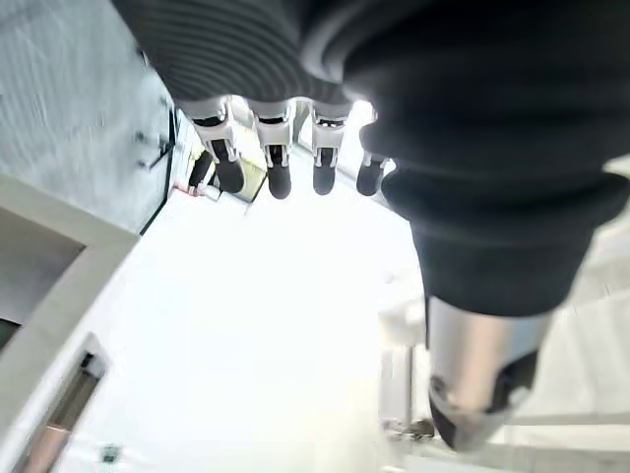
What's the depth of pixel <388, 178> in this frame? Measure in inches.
2.7 inches

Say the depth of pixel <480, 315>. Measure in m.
0.094 metres

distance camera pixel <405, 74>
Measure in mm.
48 millimetres

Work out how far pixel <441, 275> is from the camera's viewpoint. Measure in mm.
71 millimetres

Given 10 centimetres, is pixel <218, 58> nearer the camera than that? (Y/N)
Y

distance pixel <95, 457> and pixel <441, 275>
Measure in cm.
134.8 centimetres

